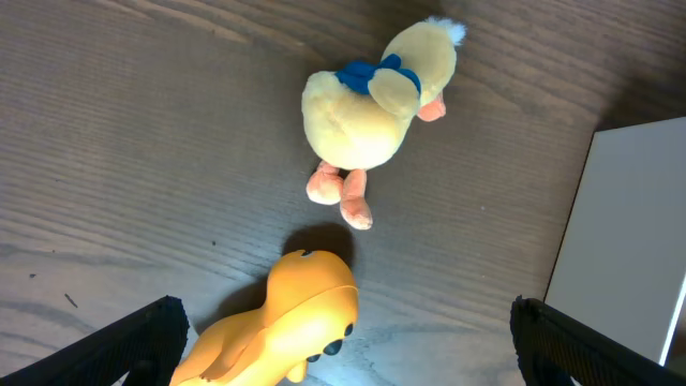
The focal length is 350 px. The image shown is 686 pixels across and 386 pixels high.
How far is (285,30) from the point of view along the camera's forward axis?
264 mm

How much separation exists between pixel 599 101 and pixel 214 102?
30.8 centimetres

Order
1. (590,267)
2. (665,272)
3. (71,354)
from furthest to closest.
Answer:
(590,267) > (665,272) > (71,354)

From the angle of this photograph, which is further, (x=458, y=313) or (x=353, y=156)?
(x=458, y=313)

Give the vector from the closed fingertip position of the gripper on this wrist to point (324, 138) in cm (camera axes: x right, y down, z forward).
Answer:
(-1.2, -6.7, 11.8)

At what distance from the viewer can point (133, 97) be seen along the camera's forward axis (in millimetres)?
259

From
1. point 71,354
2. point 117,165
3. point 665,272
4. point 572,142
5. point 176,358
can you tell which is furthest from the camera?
point 572,142

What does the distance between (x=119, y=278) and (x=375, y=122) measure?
0.741 feet

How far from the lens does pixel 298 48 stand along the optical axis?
26.5cm

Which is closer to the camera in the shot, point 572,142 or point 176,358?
point 176,358

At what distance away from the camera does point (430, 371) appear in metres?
0.283

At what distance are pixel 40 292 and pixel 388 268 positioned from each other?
26.6cm

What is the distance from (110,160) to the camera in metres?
0.259

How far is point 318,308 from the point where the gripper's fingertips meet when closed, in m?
0.121

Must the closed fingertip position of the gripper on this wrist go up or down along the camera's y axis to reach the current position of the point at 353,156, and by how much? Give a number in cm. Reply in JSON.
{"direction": "up", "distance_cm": 5.7}

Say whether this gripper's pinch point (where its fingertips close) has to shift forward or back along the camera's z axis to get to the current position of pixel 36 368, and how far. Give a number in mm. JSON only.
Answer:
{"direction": "back", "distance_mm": 36}

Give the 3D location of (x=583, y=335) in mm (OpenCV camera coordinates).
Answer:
(47, 28, 68)

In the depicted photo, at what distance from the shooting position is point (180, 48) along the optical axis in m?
0.259

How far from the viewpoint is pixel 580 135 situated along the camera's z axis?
0.282m

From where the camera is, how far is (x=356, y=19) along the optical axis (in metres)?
0.267

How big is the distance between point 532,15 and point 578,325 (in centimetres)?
28.3

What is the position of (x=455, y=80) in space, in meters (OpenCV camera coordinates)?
(0.086, -0.089, 0.274)

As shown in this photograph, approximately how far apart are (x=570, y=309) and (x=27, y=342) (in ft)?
1.330

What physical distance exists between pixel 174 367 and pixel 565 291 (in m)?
0.272

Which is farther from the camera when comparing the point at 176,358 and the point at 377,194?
the point at 377,194

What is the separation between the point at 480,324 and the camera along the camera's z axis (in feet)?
0.931

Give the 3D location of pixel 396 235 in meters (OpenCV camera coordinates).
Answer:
(0.039, 0.033, 0.276)
